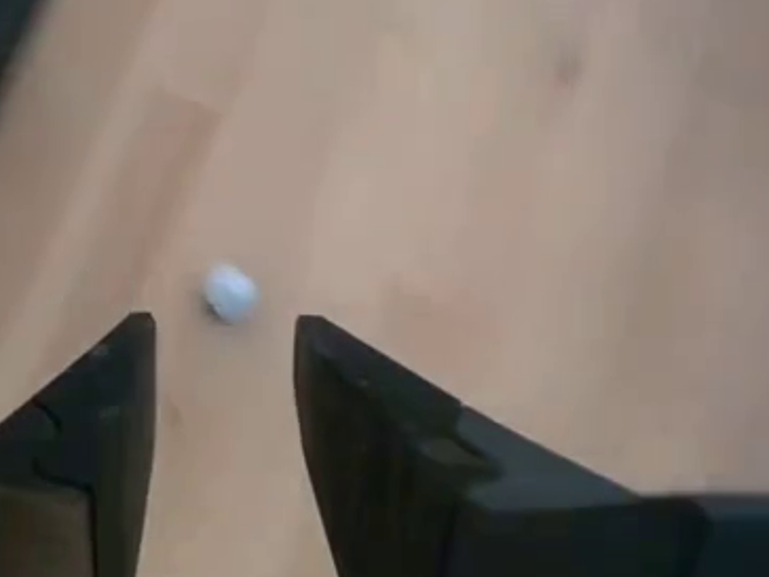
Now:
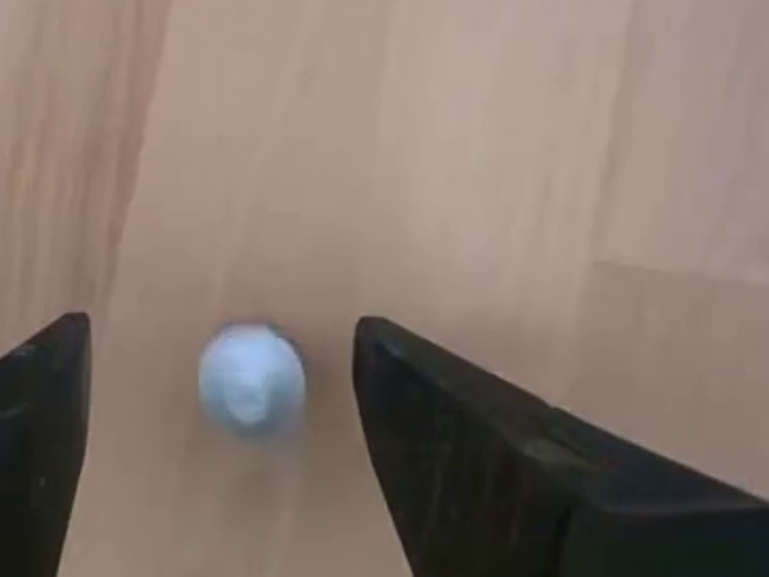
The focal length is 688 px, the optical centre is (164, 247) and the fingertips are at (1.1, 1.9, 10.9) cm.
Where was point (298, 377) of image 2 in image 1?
[254, 300]
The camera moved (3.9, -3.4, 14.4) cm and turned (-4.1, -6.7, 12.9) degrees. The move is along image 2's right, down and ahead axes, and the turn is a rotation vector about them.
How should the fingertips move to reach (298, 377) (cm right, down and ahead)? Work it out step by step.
Match in image 1: (254, 300)
Lens distortion: small
Without the rotation = (254, 300) rotated by (4.1, 6.7, -12.9) degrees = (341, 221)
Shift in y = 221 - 377 = -156 px
Pixels from centre = 221 - 247 = -26 px
Depth = (focal length × move down - pixels from centre × move ahead) / shift = (688 × (-3.4) - (-26) × 14.4) / (-156) = (-2339.2 - (-374.4)) / (-156) = -1964.8 / (-156) = 12.6 cm
Right of the camera = (x - centre x) × depth / focal length = (298 - 164) × 12.6 / 688 = 2.5 cm
Down from the camera = (y - centre y) × depth / focal length = (377 - 247) × 12.6 / 688 = 2.4 cm
Offset = (right, down, depth) - fingertips = (2.5, 2.4, 12.6) - (1.1, 1.9, 10.9) = (1.4, 0.5, 1.7) cm
If I closed now, would that point be between the fingertips? maybe
